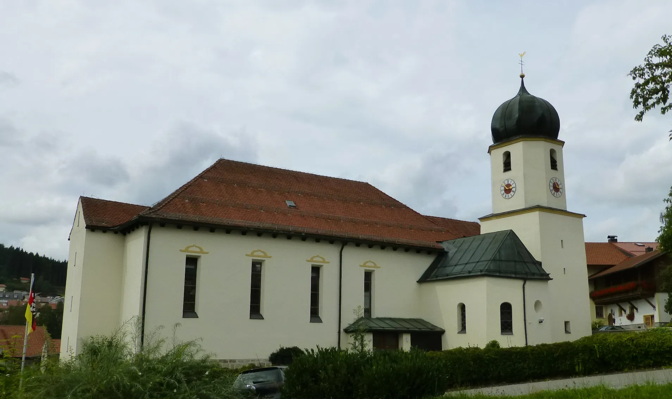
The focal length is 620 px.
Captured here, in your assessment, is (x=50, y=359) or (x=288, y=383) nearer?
(x=50, y=359)

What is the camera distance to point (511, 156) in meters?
29.2

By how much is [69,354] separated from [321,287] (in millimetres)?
9994

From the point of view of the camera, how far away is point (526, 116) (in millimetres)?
29078

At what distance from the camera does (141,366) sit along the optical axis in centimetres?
939

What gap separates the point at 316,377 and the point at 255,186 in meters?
15.4

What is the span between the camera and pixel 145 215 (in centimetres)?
2169

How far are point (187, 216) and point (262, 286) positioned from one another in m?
4.11

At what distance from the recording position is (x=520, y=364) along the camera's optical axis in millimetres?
18891

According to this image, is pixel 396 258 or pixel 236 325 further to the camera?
pixel 396 258

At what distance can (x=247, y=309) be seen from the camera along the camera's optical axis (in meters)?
23.5

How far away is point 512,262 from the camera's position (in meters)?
25.8

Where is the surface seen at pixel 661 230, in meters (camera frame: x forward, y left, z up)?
(41.09, -21.73, -2.08)

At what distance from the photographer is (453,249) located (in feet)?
94.4

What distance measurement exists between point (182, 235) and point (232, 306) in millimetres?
3267

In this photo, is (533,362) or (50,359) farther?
(533,362)

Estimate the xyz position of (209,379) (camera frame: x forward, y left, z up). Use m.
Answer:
(10.01, 2.05, -2.93)

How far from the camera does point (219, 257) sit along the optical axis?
23297 mm

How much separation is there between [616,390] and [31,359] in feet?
86.0

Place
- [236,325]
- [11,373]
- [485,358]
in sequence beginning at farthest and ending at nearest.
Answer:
[236,325]
[485,358]
[11,373]

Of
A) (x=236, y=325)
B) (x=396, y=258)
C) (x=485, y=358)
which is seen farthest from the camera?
(x=396, y=258)

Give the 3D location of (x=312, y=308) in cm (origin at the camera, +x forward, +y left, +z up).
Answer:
(2544, 98, -452)

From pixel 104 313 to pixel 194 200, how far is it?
5.71m
